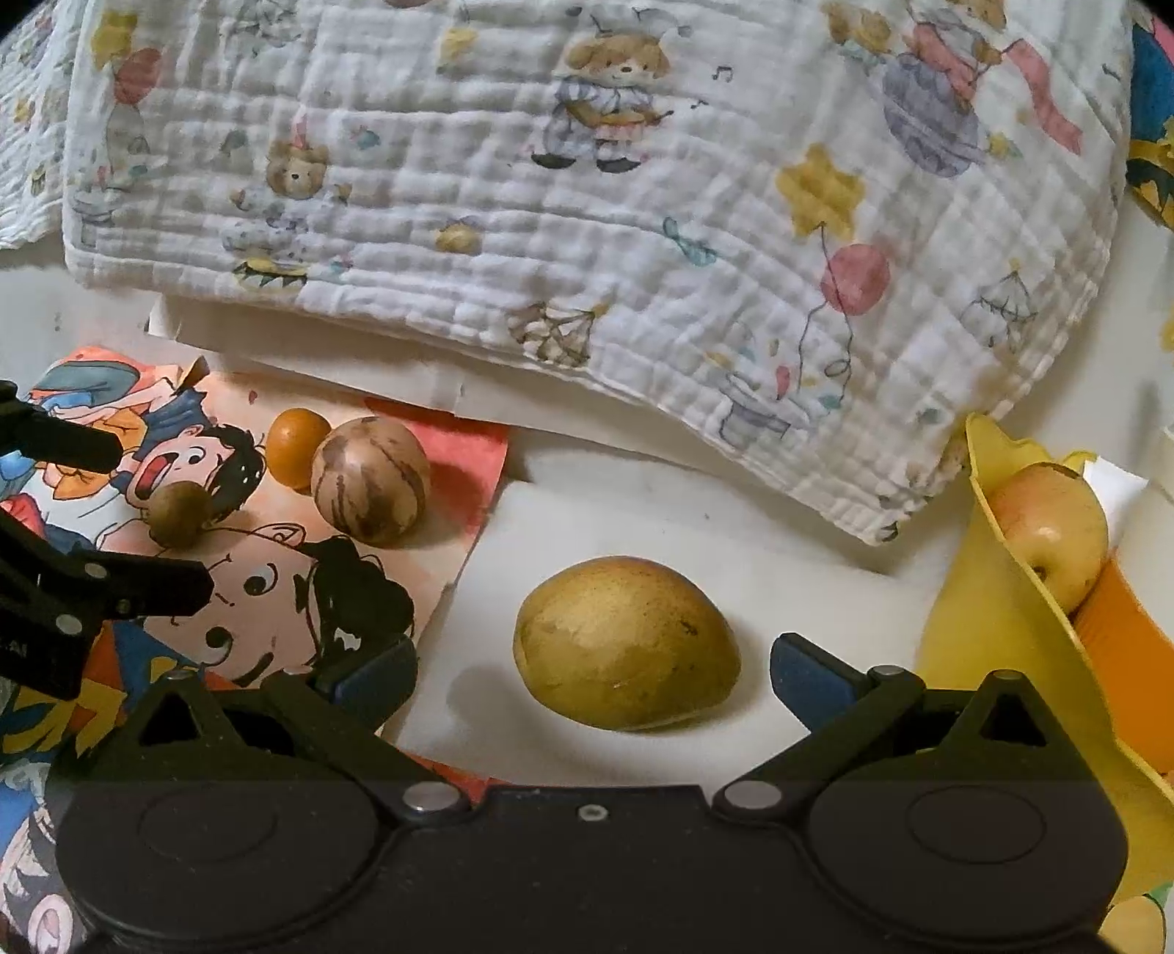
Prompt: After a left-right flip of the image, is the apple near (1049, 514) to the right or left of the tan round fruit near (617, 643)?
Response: Left

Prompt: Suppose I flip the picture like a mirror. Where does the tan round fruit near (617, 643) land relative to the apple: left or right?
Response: Right

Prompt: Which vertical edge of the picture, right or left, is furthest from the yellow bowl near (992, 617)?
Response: Left

